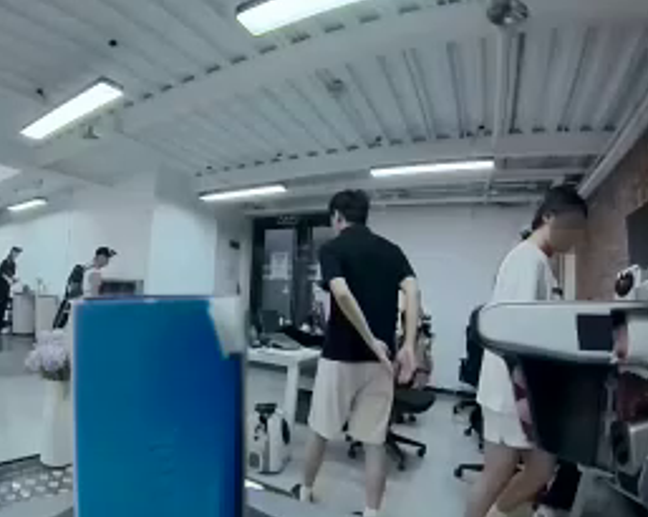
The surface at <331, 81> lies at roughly 3.05 metres from the camera.
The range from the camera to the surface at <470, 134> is 4.06 metres.
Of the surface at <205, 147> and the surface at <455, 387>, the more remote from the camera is the surface at <455, 387>.
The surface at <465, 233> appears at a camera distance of 5.65 metres.
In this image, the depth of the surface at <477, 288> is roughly 5.48 metres.
